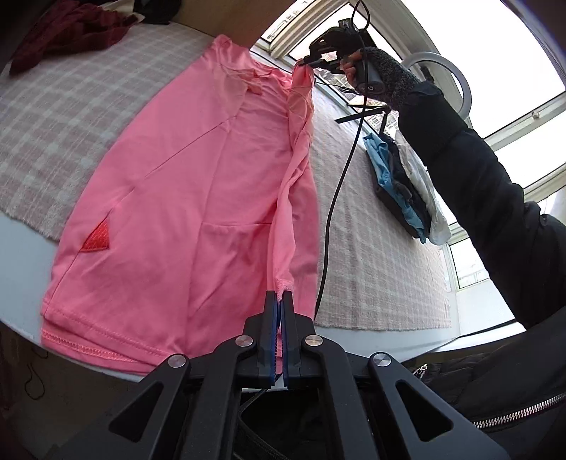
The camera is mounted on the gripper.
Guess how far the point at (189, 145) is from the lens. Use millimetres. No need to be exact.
197 mm
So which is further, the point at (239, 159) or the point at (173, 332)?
the point at (239, 159)
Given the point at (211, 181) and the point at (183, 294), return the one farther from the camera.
the point at (211, 181)
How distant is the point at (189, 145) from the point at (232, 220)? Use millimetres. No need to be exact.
93 mm
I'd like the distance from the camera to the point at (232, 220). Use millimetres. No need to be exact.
203 mm
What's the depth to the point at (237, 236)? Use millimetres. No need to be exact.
200 mm
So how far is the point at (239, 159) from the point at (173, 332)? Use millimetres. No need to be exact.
193 mm
